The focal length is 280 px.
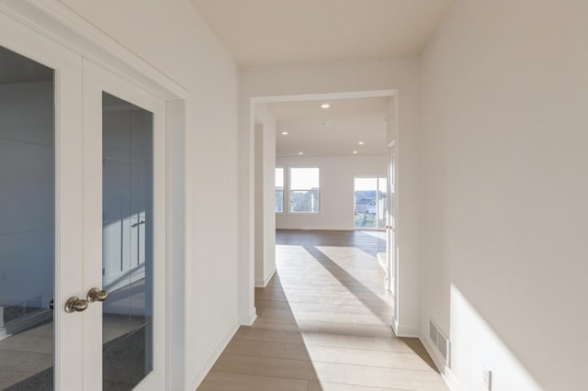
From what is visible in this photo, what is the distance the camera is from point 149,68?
1525 mm

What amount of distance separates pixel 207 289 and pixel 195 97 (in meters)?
1.51

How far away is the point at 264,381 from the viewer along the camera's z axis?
2100mm

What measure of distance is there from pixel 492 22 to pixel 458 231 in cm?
130

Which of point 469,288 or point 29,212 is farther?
point 469,288

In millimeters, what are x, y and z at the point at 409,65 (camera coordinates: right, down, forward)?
(1165, -1313, 2789)

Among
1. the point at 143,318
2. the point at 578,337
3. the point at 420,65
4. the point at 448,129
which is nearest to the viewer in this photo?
the point at 578,337

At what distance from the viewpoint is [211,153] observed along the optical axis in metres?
2.34

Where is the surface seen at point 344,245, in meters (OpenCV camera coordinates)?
(1.40, 1.38, 7.58)

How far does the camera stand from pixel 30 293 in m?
1.07

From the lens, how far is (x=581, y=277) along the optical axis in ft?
3.19

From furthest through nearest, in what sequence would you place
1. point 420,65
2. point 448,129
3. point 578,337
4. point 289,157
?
point 289,157, point 420,65, point 448,129, point 578,337

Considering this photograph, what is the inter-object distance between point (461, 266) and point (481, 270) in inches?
11.1

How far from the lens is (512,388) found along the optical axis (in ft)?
4.41

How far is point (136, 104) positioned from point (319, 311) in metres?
2.89

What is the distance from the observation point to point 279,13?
213cm

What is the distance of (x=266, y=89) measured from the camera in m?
3.03

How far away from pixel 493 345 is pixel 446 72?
6.25ft

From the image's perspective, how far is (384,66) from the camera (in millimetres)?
2824

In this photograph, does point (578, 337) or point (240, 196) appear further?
point (240, 196)

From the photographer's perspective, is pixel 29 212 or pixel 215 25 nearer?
pixel 29 212

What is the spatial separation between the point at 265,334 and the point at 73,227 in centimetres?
215

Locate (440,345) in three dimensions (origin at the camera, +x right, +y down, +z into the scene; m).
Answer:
(1.19, 1.22, 2.25)
